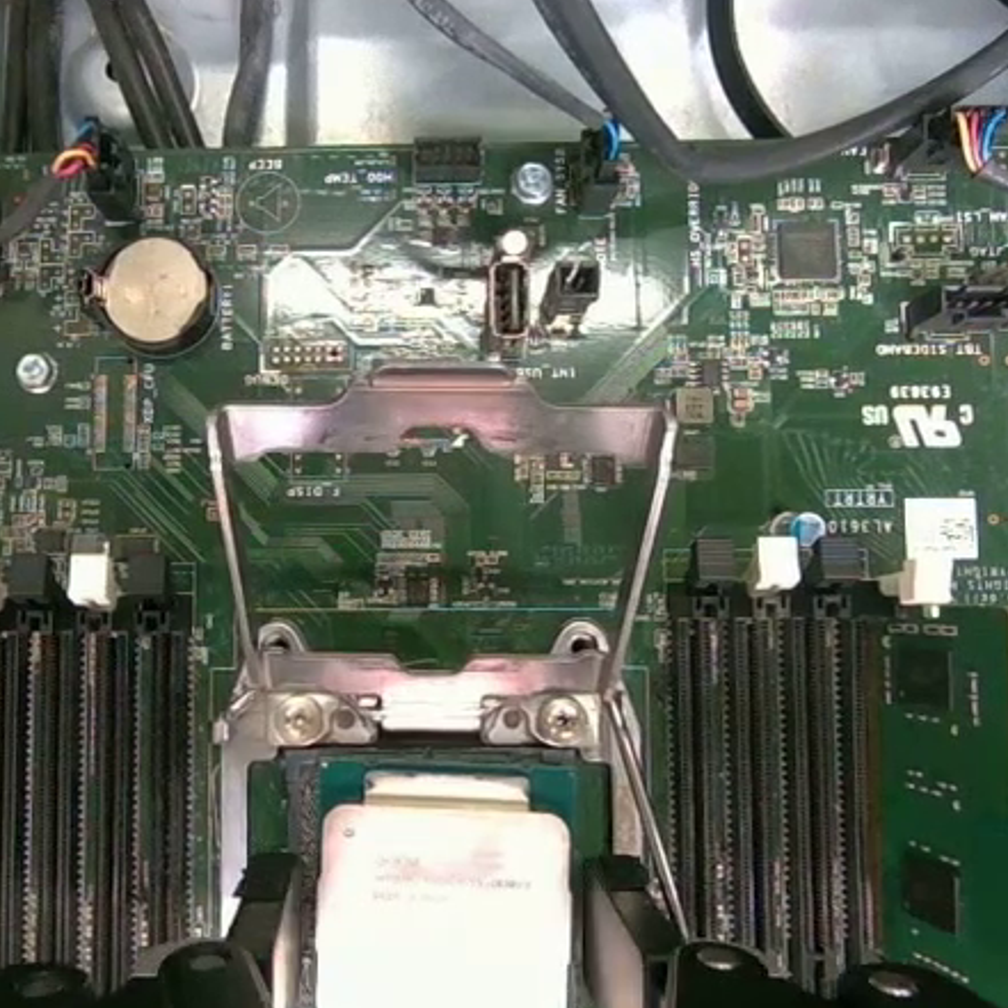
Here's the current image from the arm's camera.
In this image, the depth of the motherboard is roughly 16 cm.
The green board at (746,314) is at a depth of 17 cm.
The segment joining the green board at (746,314) and the chip at (808,245) has a length of 2 cm.
By my estimate, the chip at (808,245) is 17 cm from the camera.
